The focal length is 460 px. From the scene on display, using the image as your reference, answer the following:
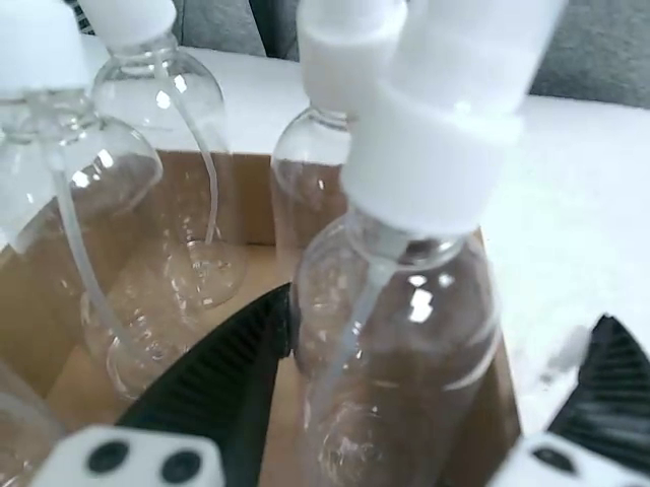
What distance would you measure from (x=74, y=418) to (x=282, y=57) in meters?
0.293

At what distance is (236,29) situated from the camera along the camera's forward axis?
351 mm

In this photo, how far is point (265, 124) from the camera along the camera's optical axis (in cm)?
29.6

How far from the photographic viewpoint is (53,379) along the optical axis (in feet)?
0.598

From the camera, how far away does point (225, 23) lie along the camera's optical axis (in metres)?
0.350

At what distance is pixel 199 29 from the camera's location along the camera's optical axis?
363 mm

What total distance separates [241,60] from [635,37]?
26.6 cm

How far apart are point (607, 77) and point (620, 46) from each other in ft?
0.064

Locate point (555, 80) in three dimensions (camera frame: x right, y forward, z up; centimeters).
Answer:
(14.2, 29.7, 10.6)

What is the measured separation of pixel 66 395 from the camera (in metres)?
0.179

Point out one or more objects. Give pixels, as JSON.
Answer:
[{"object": "cardboard box", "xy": [249, 203]}, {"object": "white table", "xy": [579, 193]}]

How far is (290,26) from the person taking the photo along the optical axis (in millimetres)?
342

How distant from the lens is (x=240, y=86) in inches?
13.02

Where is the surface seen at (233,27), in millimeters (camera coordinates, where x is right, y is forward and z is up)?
(-78, 351, 165)
